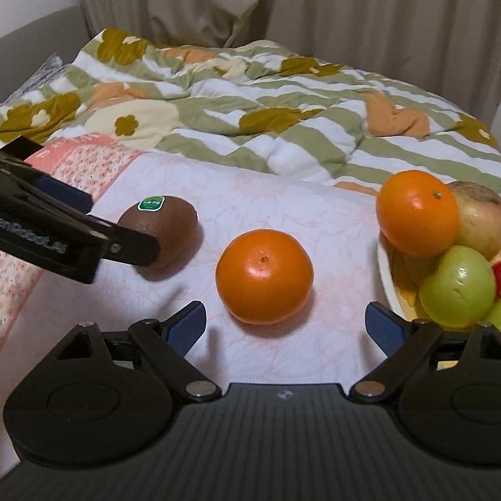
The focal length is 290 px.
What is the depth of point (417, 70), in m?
1.05
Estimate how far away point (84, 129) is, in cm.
59.9
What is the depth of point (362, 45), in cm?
103.6
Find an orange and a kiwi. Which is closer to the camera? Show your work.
Orange: pixel (264, 275), depth ≈ 15.4 cm
Kiwi: pixel (160, 226), depth ≈ 18.1 cm
Depths: 15.4 < 18.1
Answer: orange
